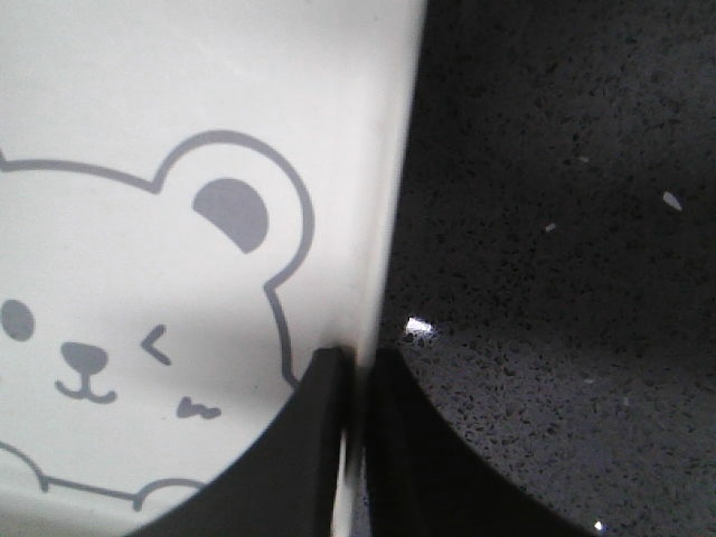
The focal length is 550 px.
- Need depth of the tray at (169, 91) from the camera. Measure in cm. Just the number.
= 11.0
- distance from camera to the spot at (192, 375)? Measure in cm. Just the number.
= 12.6
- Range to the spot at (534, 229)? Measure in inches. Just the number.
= 7.2
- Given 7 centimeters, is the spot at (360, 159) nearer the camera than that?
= no
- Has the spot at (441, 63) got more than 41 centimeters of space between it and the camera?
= no
